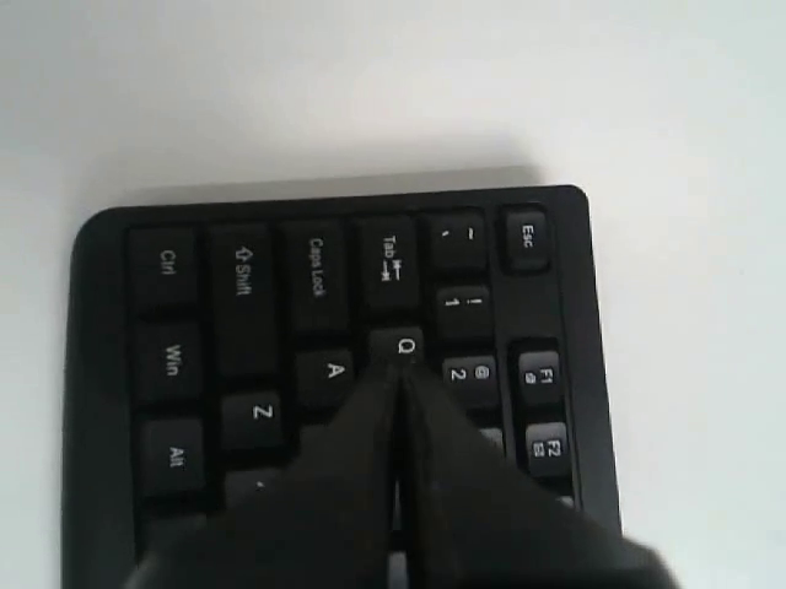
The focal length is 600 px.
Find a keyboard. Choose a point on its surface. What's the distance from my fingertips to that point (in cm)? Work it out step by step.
Where the fingertips would meet: pixel (400, 438), depth ≈ 12.0 cm
Keyboard: pixel (227, 324), depth ≈ 15.4 cm
Ahead = object depth - fingertip depth = 15.4 - 12.0 = 3.4 cm
Right of the fingertips ≈ -4.3 cm
Down from the fingertips ≈ -2.0 cm
Straight-line distance = √(ahead² + right² + down²) = √(3.4² + (-4.3)² + (-2.0)²) = 5.8 cm
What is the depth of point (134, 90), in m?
0.173
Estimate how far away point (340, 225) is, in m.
0.160
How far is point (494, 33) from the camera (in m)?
0.187
